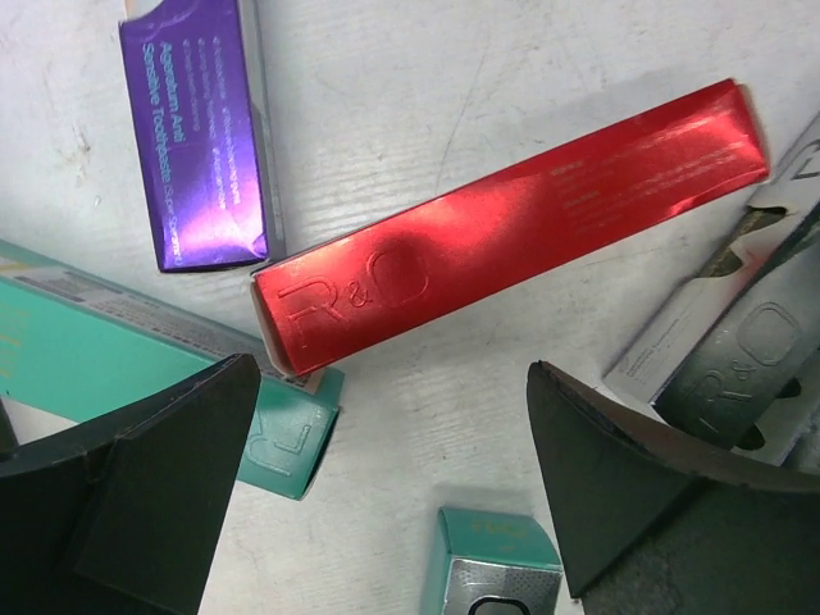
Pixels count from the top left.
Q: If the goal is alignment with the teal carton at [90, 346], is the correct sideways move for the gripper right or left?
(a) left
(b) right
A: (a)
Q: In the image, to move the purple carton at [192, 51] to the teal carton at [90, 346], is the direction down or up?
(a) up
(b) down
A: (b)
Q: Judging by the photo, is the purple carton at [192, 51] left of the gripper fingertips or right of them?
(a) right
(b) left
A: (b)
